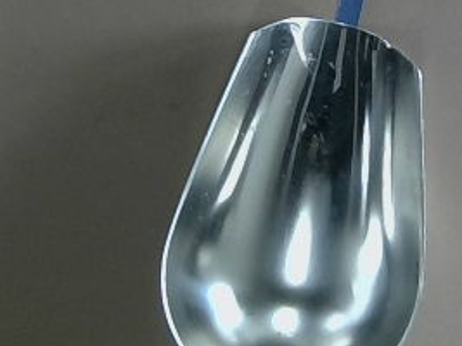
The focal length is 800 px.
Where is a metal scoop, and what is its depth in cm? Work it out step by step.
Pixel: (293, 248)
Endpoints: (171, 226), (414, 307)
Span in the image = √((414 - 171)² + (307 - 226)²) = 256 px
Physical span ≈ 9.8 cm
Distance from the camera = focal length · physical span / span in the image = 800 · 9.8 / 256 = 30.6 cm
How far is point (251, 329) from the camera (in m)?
0.307
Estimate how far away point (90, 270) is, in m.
0.341
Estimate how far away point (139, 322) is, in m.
0.342
